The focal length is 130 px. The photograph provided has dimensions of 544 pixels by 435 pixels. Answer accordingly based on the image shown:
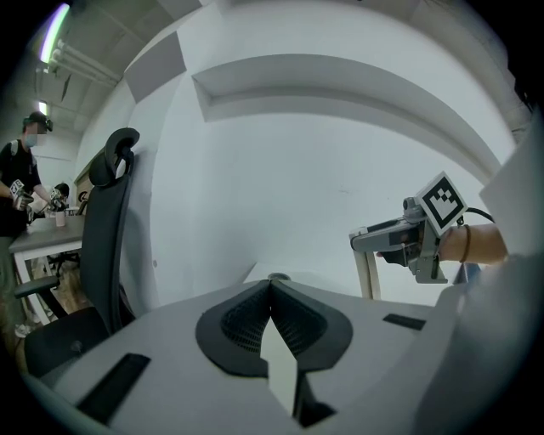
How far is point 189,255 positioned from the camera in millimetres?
473

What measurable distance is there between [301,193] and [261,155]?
7.46 inches

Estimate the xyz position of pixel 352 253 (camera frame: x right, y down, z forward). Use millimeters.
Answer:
(281, 126, 393)

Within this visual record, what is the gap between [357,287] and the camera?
397mm

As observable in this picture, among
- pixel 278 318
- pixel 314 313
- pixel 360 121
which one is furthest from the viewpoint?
pixel 360 121

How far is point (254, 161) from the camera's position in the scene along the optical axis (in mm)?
425

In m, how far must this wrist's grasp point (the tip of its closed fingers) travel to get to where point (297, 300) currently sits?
0.038

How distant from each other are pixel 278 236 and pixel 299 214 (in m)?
0.103

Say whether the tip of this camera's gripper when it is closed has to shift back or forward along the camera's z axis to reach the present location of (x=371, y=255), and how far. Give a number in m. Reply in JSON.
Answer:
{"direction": "forward", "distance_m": 0.054}

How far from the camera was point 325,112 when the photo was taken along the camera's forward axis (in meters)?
0.369

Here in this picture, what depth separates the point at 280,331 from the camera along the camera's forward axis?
86mm

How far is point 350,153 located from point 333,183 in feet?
0.421

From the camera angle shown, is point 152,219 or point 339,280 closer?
point 152,219

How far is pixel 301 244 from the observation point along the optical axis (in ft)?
1.378

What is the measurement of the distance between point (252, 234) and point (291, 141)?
0.350m

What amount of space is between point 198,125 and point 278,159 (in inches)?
14.46

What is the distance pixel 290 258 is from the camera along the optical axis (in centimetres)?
43.0

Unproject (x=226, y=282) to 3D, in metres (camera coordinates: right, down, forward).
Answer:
(-0.184, 0.269, 0.481)

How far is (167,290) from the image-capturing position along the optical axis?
0.349 metres

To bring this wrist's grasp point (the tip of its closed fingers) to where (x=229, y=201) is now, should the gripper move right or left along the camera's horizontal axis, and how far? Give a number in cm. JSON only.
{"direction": "left", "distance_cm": 15.7}

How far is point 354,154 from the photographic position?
0.367 metres

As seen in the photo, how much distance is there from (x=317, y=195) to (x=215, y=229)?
388 millimetres

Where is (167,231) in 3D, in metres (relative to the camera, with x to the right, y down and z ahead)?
(-0.350, 0.047, 0.361)

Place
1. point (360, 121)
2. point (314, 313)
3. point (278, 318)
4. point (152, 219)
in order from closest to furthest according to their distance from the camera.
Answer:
point (314, 313) → point (278, 318) → point (152, 219) → point (360, 121)

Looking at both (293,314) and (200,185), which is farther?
(200,185)

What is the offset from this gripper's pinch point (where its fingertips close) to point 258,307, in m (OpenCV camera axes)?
(-0.018, 0.017, -0.023)
